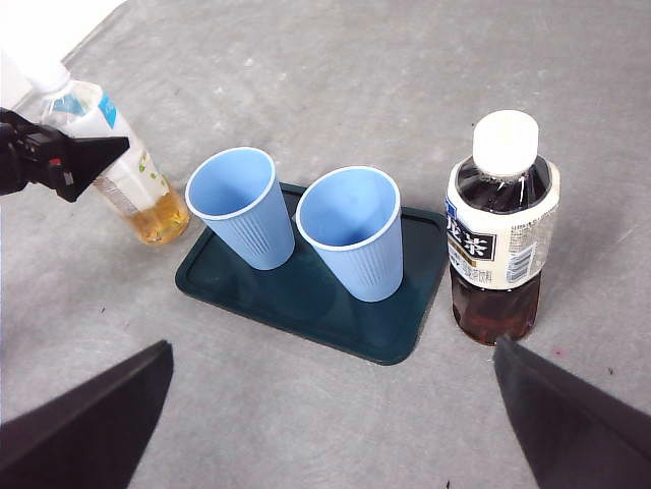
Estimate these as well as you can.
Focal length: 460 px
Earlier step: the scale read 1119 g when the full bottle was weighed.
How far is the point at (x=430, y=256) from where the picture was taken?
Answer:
Maybe 43.3 centimetres.
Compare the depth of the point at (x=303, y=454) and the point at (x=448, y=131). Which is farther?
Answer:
The point at (x=448, y=131) is further.
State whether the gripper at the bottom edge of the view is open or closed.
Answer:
Open
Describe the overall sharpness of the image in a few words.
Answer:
Mostly sharp, slightly grainy
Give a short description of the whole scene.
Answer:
Two light blue cups stand on a dark tray on a grey surface, with a white-capped bottle of dark drink to the right. On the left, a black gripper reaches in at a second bottle holding an amber liquid. Two dark, blurry fingers of the camera's own gripper show at the bottom corners.
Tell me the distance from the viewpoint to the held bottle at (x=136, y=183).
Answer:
About 45.6 centimetres from the camera.
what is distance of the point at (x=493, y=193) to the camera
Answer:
Maybe 24.5 centimetres.
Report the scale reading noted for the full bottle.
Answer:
1119 g
